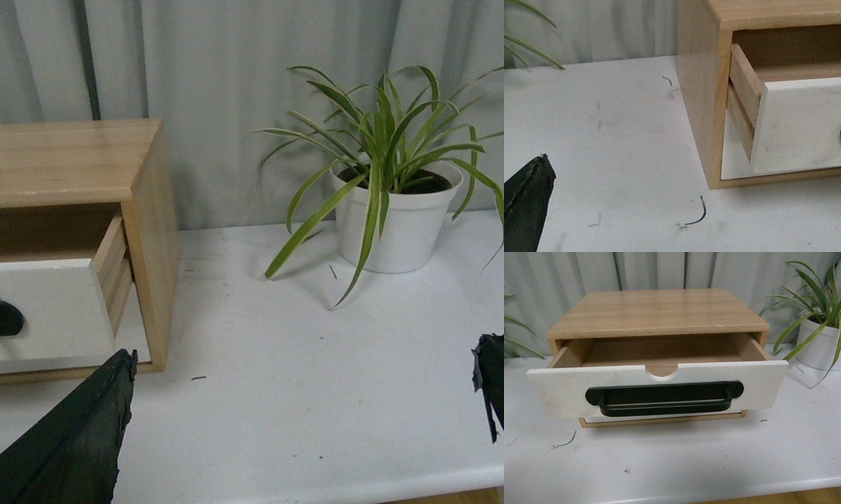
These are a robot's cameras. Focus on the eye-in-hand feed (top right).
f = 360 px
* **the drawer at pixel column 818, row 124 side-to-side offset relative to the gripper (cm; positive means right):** +10.6
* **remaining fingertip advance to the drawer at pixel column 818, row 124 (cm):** 12.3
